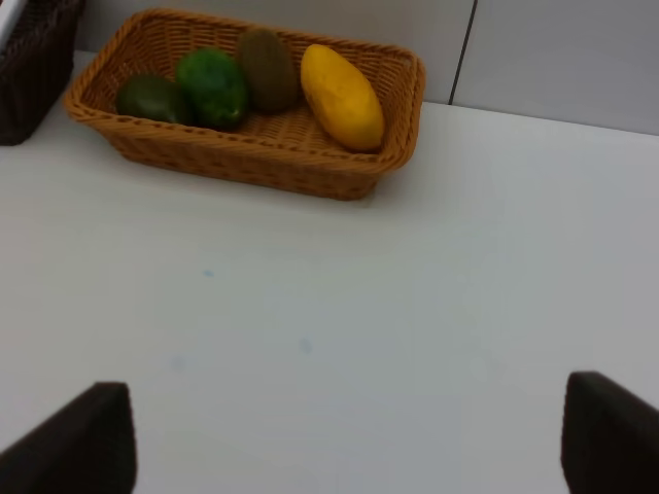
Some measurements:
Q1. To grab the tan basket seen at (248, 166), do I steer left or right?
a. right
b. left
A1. b.

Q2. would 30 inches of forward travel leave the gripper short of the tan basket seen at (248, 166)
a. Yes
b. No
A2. b.

